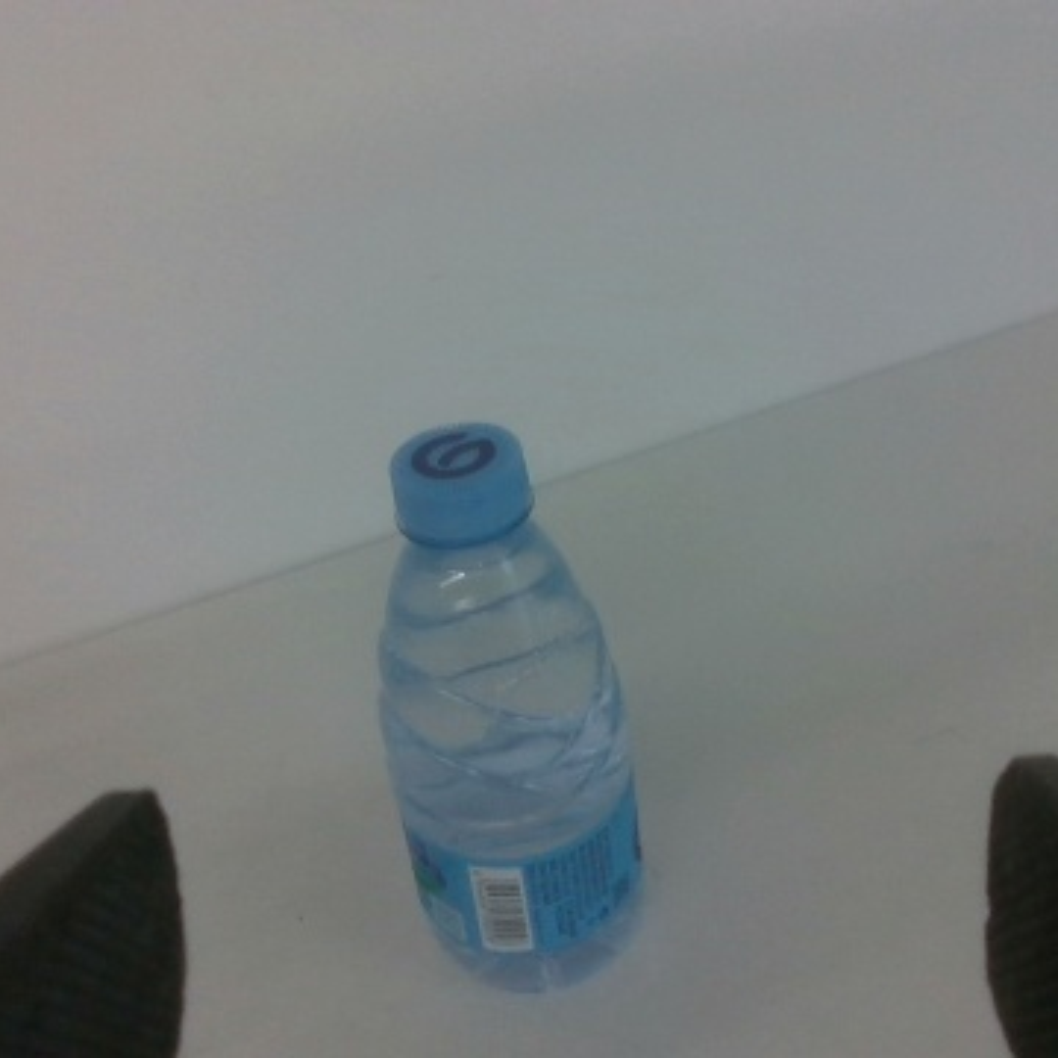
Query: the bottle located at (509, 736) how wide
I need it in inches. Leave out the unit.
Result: 2.4
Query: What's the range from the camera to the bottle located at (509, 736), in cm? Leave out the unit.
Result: 31.9
